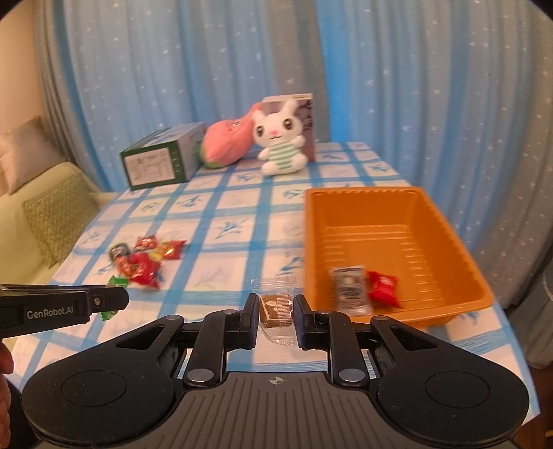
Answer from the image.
Can you tell how much farther the camera is from the surface at [142, 118] than from the surface at [222, 249] (millimetres)? Roughly is fine. Digits only.
574

For this image, determine the depth of the surface at [235, 83]. In millimetres, please. Roughly is fine. Digits only.
844

How far is the surface at [452, 209] from me, looking through this camera (millimetres)? Roughly is fine. Digits only.
886

need distance the surface at [452, 209] to the surface at [184, 230]
In millimetres, please. Roughly is fine. Digits only.
999

Not the pixel distance, the real one: how far is the surface at [140, 332] from the surface at [222, 249] (millimetres)? Roughly is fine. Digits only.
371

Tell me the distance from the viewpoint to the surface at [140, 332]. In millimetres, please. Roughly is fine. Digits only.
76

What's the as-the-crow-flies distance from the surface at [468, 114] to the surface at [142, 118] (millimetres)? Roughly is fine. Digits only.
1372

